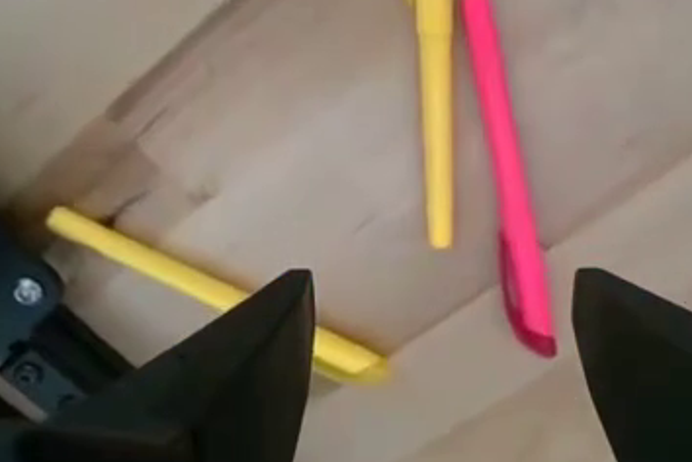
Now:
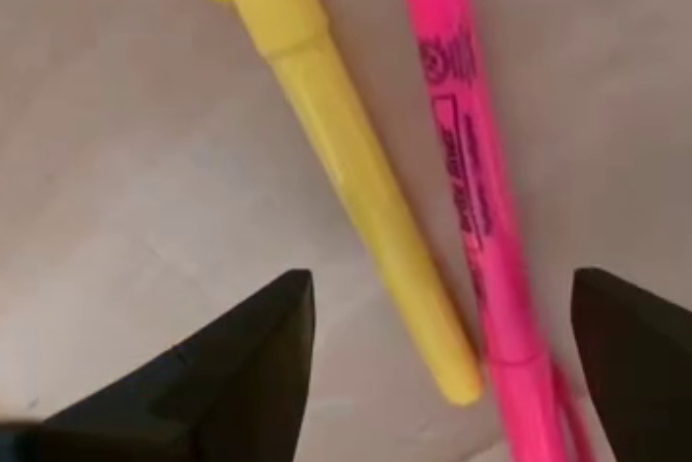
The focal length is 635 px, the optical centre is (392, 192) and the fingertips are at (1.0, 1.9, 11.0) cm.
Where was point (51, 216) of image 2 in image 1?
[271, 129]
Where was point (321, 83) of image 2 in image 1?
[440, 57]
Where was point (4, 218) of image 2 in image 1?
[245, 129]
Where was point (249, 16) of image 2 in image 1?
[421, 14]
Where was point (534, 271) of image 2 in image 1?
[527, 164]
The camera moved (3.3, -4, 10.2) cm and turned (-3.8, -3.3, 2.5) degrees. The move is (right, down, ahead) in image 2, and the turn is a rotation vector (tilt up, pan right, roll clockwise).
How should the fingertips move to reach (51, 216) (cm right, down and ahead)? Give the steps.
Match in image 1: (271, 129)
Lens distortion: small
Corrected for the turn = (271, 129) rotated by (3.8, 3.3, -2.5) degrees = (304, 91)
Shift in x = 304 - 51 = 253 px
Pixels from centre = 304 - 392 = -88 px
Depth = (focal length * move right - pixels from centre * move ahead) / shift = (635 * 3.3 - (-88) * 10.2) / 253 = (2095.5 - (-897.6)) / 253 = 2993.1 / 253 = 11.8 cm
Right of the camera = (x - centre x) * depth / focal length = (51 - 392) * 11.8 / 635 = -6.3 cm
Down from the camera = (y - centre y) * depth / focal length = (216 - 192) * 11.8 / 635 = 0.4 cm
From the fingertips = (right, down, depth) - fingertips = (-6.3, 0.4, 11.8) - (1.0, 1.9, 11.0) = (-7.3, -1.5, 0.8) cm
Is that point where the fingertips would close? no
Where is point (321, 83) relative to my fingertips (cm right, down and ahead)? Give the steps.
Match in image 1: (440, 57)
Lens distortion: small
Corrected for the turn = (440, 57) rotated by (3.8, 3.3, -2.5) degrees = (471, 9)
Shift in x = 471 - 321 = 150 px
Pixels from centre = 471 - 392 = 79 px
Depth = (focal length * move right - pixels from centre * move ahead) / shift = (635 * 3.3 - 79 * 10.2) / 150 = (2095.5 - 805.8) / 150 = 1289.7 / 150 = 8.6 cm
Right of the camera = (x - centre x) * depth / focal length = (321 - 392) * 8.6 / 635 = -1.0 cm
Down from the camera = (y - centre y) * depth / focal length = (83 - 192) * 8.6 / 635 = -1.5 cm
From the fingertips = (right, down, depth) - fingertips = (-1.0, -1.5, 8.6) - (1.0, 1.9, 11.0) = (-2.0, -3.4, -2.4) cm
Is that point where the fingertips would close? no
